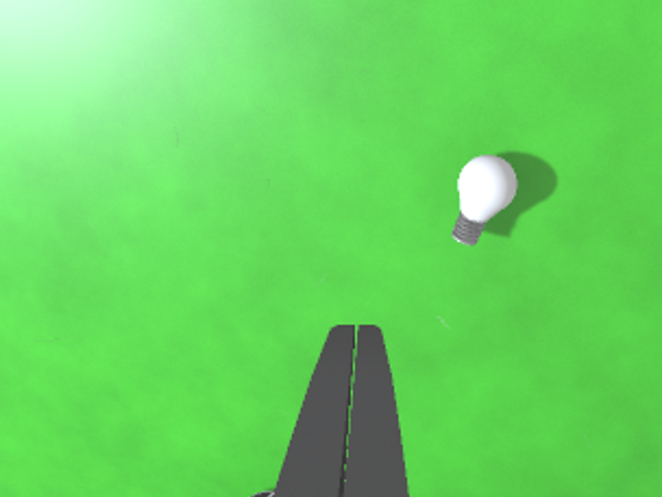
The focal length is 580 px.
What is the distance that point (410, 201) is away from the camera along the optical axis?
0.253m

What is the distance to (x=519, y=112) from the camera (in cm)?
22.3

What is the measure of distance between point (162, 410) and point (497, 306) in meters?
0.204

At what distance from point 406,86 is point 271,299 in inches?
5.00

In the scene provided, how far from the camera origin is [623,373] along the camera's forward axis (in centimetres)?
26.0

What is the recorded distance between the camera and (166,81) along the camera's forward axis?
260 mm

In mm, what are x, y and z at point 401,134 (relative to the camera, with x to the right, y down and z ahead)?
(31, -49, 241)

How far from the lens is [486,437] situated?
0.297 m

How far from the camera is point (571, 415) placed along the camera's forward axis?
278mm

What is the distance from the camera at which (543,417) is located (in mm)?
283

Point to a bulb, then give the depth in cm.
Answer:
(482,195), 21.8 cm

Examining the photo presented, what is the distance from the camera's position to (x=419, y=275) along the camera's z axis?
0.877 feet

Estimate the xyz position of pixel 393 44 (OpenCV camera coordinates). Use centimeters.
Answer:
(2.5, -8.2, 22.6)
